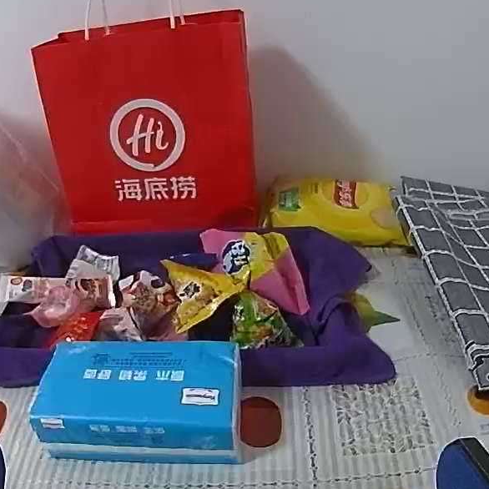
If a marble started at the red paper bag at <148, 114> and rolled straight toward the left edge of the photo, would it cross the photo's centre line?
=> no
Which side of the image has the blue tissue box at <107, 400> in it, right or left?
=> left
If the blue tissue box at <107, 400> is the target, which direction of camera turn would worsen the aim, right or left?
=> right
